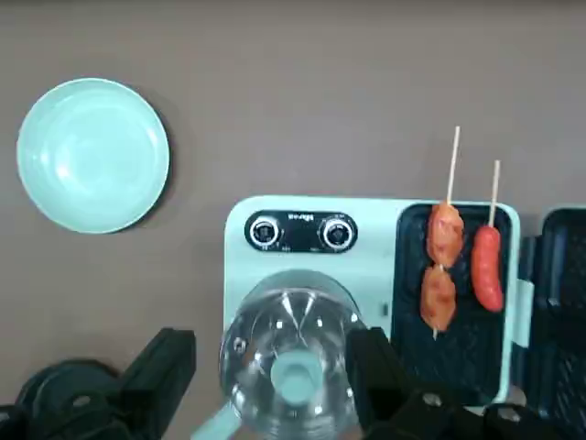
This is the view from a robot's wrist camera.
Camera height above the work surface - 48.4cm
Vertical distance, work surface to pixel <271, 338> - 16.1cm
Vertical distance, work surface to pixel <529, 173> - 0.0cm
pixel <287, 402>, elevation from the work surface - 16.9cm
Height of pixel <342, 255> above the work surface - 5.3cm
